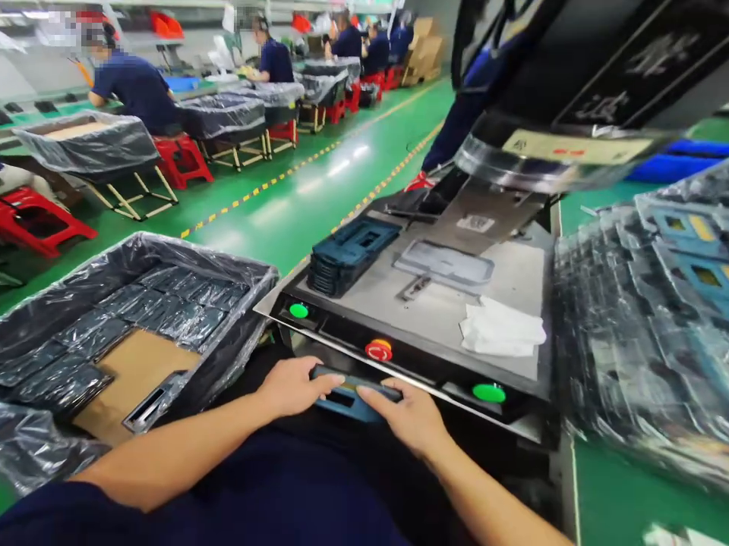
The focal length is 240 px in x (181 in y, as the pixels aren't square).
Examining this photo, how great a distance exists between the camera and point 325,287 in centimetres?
39.2

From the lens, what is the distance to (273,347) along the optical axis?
1.870 feet

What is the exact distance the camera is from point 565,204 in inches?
34.83

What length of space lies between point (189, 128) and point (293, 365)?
7.895 feet

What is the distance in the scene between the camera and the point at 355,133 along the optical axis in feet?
10.057

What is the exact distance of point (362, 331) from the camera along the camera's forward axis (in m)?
0.418

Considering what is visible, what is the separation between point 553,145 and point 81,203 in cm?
277.3

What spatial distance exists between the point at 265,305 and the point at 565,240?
2.186 ft

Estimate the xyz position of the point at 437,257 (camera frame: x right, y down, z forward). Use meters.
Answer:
(0.126, -0.040, 0.513)

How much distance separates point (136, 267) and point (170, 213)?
1389mm

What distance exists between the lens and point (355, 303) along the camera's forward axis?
0.426 m

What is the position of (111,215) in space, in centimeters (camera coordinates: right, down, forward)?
(-197.6, -62.2, 138.5)

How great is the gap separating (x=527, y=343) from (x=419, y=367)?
0.160m

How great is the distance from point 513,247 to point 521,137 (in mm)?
418

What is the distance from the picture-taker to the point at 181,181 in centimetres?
172.3

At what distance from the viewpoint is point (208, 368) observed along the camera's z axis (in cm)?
41.4

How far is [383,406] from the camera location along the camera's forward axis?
33.4cm

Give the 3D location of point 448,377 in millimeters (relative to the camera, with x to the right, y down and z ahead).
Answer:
(117, 207, 416)
